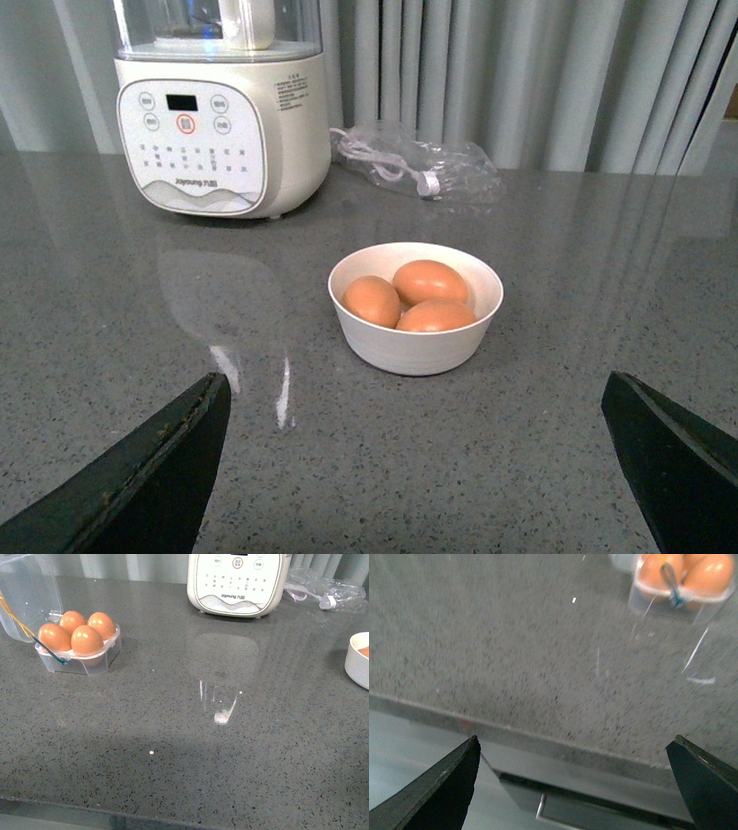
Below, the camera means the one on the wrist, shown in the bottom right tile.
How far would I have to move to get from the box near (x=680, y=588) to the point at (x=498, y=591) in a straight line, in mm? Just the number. 214
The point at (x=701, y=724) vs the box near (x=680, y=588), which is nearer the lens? point at (x=701, y=724)
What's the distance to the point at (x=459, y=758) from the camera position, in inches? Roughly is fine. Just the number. 3
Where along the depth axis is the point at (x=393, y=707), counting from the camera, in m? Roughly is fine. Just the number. 0.21
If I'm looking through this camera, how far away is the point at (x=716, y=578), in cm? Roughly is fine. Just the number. 23
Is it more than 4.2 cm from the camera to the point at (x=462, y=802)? yes
